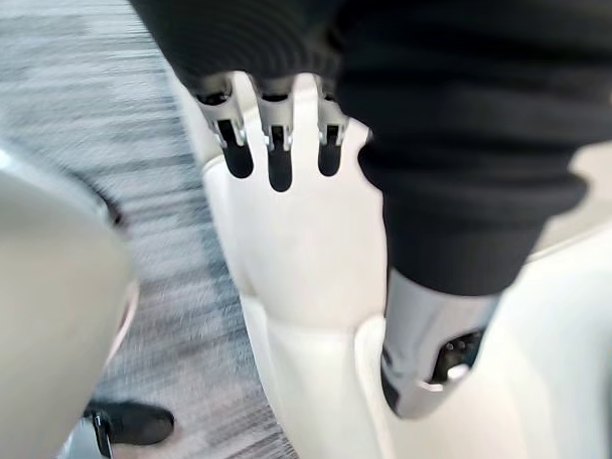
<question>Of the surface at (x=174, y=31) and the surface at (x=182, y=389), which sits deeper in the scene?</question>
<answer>The surface at (x=182, y=389)</answer>
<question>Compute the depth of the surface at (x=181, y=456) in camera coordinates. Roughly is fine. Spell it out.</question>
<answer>Five hundred thirty-nine millimetres</answer>
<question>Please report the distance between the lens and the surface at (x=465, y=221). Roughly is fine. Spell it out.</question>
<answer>Fifty-six millimetres</answer>
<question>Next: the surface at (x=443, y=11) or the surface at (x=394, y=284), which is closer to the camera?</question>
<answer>The surface at (x=443, y=11)</answer>
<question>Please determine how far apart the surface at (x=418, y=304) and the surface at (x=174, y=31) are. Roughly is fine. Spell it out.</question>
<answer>Seventy-nine millimetres</answer>
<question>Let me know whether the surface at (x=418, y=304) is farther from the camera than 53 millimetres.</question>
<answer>Yes</answer>
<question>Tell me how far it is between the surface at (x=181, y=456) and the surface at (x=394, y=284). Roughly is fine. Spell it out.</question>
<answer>Six hundred fifty-eight millimetres</answer>
